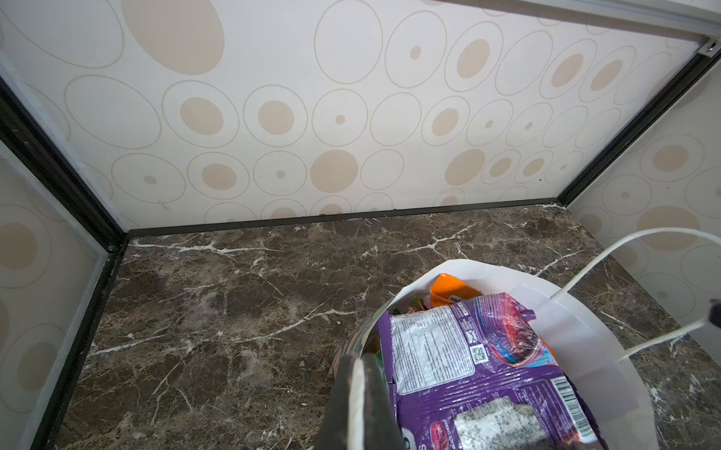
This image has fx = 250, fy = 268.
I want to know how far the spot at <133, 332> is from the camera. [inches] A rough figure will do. 15 in
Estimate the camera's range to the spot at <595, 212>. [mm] 755 mm
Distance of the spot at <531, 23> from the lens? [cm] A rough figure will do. 41 cm
